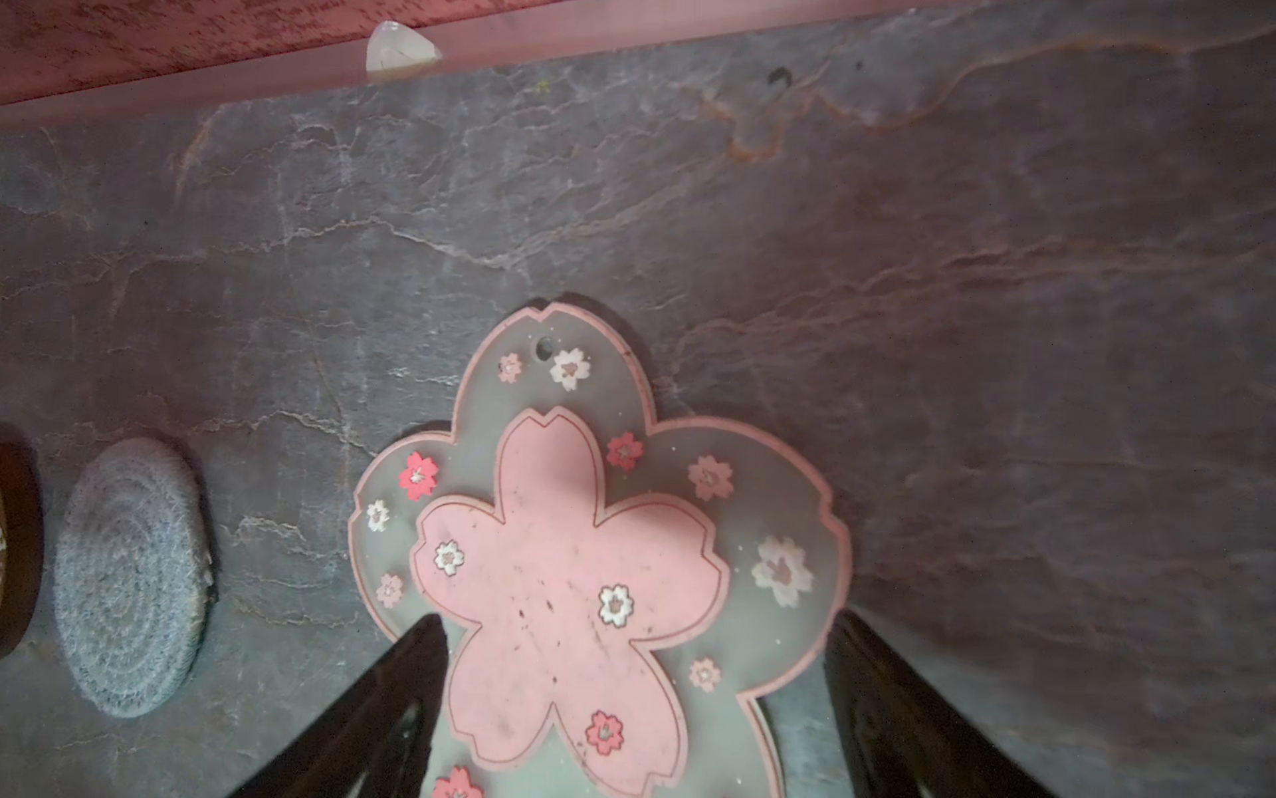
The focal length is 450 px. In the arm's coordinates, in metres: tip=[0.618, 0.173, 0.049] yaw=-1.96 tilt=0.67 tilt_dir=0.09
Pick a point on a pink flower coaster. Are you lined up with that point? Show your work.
Pink flower coaster: pixel (595, 574)
Going straight down, the gripper lands at: (664, 607)
Gap right in the image ≈ -0.020 m
Gap up in the image ≈ 0.006 m
Image right, in the arm's axes = (cos(yaw), sin(yaw)) = (cos(-1.96), sin(-1.96)) = (-0.379, -0.925)
Image up, in the arm's axes = (-sin(yaw), cos(yaw)) = (0.925, -0.379)
Move = gap right × image right + gap up × image up = -0.020 × (-0.379, -0.925) + 0.006 × (0.925, -0.379) = (0.013, 0.016) m
Target = tip + move = (0.618, 0.173) + (0.013, 0.016) = (0.631, 0.189) m
Length of the move = √(0.013² + 0.016²) = 0.021 m
Lined up (within 0.02 m)? 0.021 ≥ 0.02, so no
